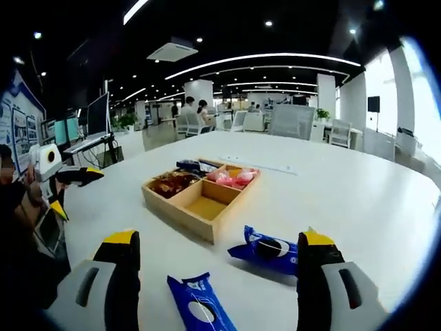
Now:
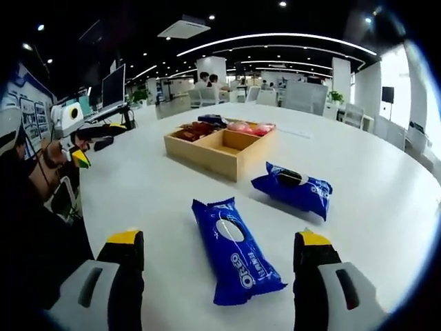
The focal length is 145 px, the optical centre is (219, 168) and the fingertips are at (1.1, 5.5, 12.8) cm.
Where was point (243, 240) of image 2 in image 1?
[213, 321]
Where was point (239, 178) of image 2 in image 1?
[216, 242]
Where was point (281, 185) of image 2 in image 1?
[259, 256]
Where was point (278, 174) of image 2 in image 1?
[256, 243]
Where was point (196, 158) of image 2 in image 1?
[173, 215]
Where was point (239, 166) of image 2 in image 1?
[216, 232]
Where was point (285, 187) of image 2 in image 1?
[263, 259]
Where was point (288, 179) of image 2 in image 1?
[267, 249]
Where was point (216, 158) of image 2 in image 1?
[192, 221]
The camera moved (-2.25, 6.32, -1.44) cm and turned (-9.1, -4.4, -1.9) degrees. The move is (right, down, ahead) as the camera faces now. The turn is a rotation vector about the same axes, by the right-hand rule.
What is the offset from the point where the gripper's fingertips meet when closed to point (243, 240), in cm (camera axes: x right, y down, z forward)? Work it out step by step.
Match in image 1: (213, 321)
Lens distortion: too large to triangulate
Depth ≈ 10.9 cm
Right of the camera ≈ 2.0 cm
Down from the camera ≈ 6.0 cm
From the fingertips = (right, down, depth) - fingertips = (2.0, 6.0, 10.9) - (1.1, 5.5, 12.8) = (0.9, 0.5, -1.9) cm
Between the fingers? yes
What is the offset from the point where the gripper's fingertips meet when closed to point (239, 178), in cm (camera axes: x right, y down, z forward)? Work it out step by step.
Match in image 1: (216, 242)
Lens distortion: too large to triangulate
Depth ≈ 24.4 cm
Right of the camera = (x - centre x) · depth / focal length = (239 - 219) · 24.4 / 145 = 3.4 cm
Down from the camera = (y - centre y) · depth / focal length = (178 - 168) · 24.4 / 145 = 1.7 cm
From the fingertips = (right, down, depth) - fingertips = (3.4, 1.7, 24.4) - (1.1, 5.5, 12.8) = (2.3, -3.8, 11.6) cm
Between the fingers? no
